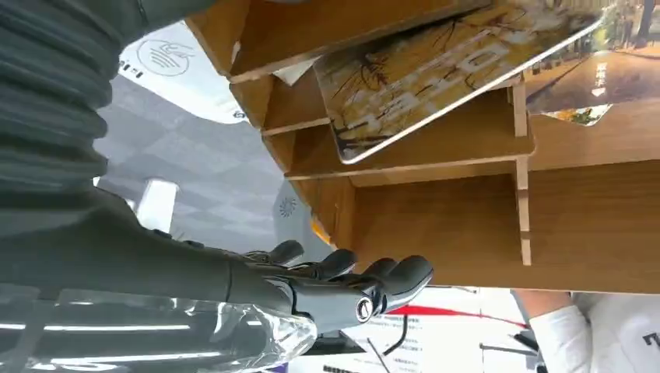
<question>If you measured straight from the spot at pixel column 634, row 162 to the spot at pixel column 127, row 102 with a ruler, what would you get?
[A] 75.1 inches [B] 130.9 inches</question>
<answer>A</answer>
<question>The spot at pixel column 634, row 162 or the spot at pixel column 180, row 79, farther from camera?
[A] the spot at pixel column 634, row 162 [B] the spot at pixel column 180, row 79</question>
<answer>B</answer>
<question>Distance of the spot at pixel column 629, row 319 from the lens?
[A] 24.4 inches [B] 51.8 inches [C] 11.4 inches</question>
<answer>A</answer>
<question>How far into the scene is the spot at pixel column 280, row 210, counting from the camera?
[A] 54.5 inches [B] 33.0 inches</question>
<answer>A</answer>
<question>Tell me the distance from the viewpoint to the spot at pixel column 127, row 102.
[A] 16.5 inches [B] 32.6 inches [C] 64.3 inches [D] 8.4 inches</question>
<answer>C</answer>
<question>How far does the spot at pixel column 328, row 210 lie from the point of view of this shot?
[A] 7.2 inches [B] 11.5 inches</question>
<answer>A</answer>
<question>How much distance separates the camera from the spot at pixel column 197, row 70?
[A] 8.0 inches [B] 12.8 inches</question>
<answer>A</answer>
